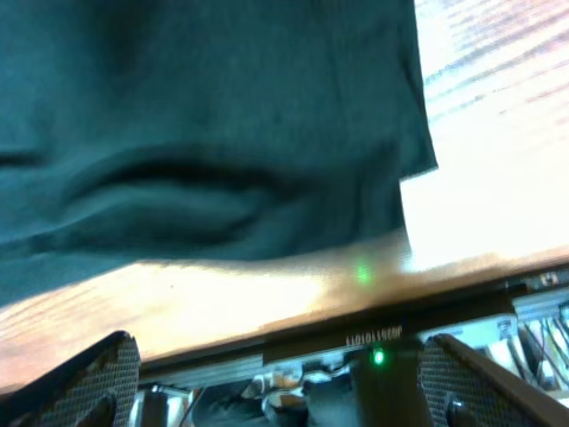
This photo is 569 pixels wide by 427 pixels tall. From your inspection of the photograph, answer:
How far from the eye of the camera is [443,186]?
0.608ft

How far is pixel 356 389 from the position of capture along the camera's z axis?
267 mm

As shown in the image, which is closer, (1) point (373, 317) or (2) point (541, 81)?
(2) point (541, 81)

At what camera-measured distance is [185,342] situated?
1.143 feet

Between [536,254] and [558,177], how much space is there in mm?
87

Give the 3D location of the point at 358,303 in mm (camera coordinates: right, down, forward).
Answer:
(56, 68, 295)

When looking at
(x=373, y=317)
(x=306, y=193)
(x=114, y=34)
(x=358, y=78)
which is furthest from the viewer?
(x=373, y=317)

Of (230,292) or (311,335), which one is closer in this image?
(230,292)

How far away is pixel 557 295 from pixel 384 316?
0.380 feet

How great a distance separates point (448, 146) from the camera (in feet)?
0.534

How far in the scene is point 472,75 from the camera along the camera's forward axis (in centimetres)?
13.4

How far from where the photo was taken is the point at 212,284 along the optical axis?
0.256 metres

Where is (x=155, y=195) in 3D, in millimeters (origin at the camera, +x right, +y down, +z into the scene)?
(-53, -8, 158)

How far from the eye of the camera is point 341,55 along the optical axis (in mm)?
122

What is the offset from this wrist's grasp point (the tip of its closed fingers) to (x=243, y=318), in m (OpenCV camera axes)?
(-0.032, 0.050, 0.216)

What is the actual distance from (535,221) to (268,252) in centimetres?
15.1

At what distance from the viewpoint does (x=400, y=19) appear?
4.52 inches

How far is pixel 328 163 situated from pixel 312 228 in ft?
0.141

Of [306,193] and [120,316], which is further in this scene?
[120,316]

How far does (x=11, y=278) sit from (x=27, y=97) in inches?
5.68

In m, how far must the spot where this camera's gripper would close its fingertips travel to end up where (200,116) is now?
0.082

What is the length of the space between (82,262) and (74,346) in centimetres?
18.2

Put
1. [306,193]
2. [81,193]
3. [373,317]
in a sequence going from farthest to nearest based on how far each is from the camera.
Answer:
[373,317], [306,193], [81,193]

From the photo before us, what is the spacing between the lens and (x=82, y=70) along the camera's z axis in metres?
0.110

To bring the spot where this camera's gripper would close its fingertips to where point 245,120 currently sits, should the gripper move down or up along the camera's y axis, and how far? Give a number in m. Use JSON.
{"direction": "up", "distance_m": 0.068}

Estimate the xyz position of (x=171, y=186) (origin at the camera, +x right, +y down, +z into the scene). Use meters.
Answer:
(-0.046, -0.011, 0.156)

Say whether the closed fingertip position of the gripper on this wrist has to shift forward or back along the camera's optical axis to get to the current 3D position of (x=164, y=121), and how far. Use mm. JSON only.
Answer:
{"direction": "forward", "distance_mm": 35}
